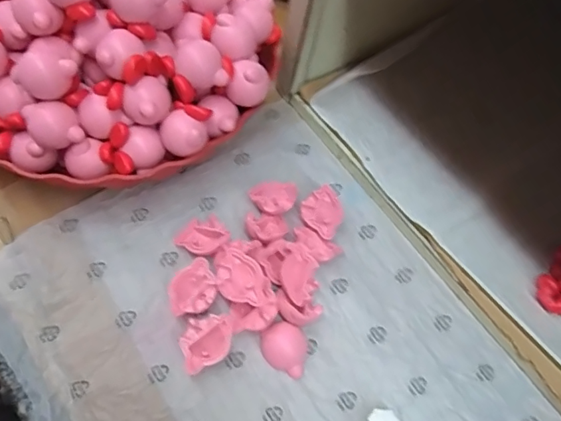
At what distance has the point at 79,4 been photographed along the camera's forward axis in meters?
0.29

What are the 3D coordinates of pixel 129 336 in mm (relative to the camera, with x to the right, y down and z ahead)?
(-91, 76, 297)

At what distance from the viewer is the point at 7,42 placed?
0.31m

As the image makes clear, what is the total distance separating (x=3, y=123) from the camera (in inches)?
12.07

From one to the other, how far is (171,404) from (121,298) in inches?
2.76

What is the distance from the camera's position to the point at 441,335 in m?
0.32

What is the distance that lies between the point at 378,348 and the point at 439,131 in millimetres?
170

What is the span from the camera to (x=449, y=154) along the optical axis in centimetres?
37.3

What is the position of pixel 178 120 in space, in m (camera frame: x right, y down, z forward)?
(-0.062, -0.054, 0.300)

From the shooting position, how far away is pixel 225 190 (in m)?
0.35

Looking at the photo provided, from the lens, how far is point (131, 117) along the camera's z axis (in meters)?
0.30

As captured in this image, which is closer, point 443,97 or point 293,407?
point 293,407

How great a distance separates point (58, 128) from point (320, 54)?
7.34 inches

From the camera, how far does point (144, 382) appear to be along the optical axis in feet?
0.95

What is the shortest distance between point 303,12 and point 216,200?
5.34 inches

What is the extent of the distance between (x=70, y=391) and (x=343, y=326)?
169 millimetres

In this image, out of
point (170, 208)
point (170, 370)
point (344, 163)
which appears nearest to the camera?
point (170, 370)

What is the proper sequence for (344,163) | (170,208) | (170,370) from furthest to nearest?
(344,163) > (170,208) > (170,370)

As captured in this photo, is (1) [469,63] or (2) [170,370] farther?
(1) [469,63]

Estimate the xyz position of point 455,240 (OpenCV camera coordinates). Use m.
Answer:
(0.117, 0.020, 0.335)

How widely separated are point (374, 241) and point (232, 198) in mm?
104

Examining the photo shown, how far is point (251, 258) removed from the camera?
31.1cm
